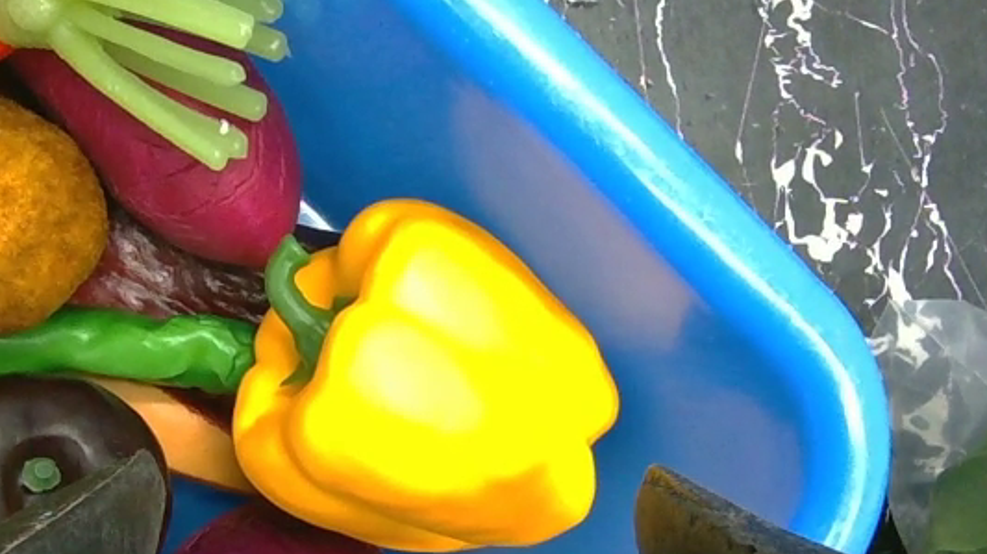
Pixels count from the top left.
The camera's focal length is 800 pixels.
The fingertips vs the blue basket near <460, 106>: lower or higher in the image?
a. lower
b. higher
a. lower
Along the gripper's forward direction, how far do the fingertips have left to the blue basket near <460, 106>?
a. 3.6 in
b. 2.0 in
b. 2.0 in
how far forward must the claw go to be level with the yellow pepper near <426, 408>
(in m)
0.018 m.
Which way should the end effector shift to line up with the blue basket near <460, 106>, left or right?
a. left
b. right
b. right
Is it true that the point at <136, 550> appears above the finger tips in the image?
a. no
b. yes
a. no
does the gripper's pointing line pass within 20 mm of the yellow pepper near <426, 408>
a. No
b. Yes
b. Yes
